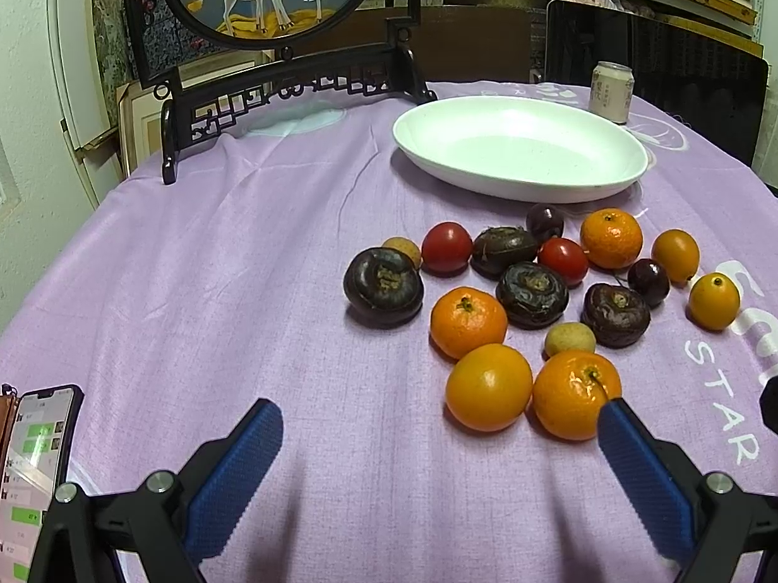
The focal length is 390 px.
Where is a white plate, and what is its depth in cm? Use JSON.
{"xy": [499, 147], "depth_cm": 39.1}
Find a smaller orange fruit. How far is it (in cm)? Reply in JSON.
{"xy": [713, 303], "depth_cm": 19.3}
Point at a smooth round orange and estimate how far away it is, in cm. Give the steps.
Pixel: (489, 386)
Opposite edges: (457, 420), (522, 355)
Span in the image = √((522 − 457)² + (420 − 355)²) = 92 px
Actual span ≈ 3.9 cm
Depth = focal length × actual span ÷ span in the image = 390 × 3.9 ÷ 92 = 16.5 cm
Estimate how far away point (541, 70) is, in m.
1.097
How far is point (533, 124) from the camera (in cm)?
43.8
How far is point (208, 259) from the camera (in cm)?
25.8
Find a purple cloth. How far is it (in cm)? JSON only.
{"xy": [405, 563], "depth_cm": 12.2}
